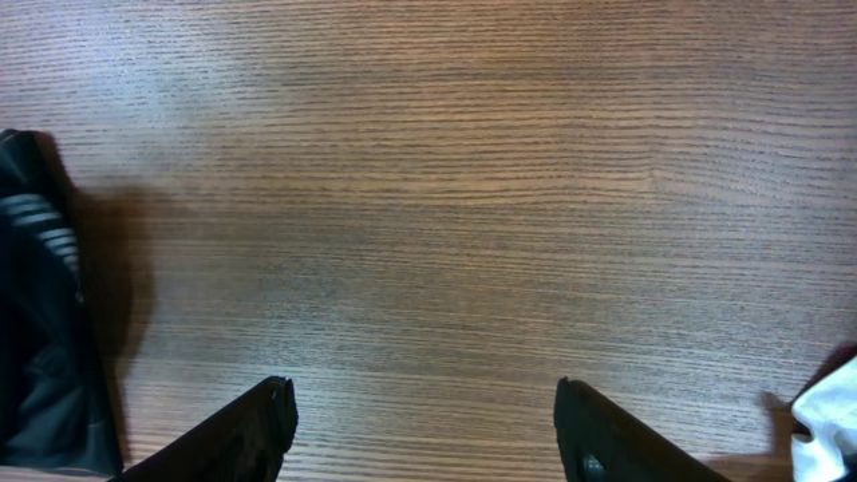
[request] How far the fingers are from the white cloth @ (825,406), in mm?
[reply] approx. 206 mm
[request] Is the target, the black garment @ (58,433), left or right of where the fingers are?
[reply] left
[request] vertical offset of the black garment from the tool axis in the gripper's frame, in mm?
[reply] 116 mm down
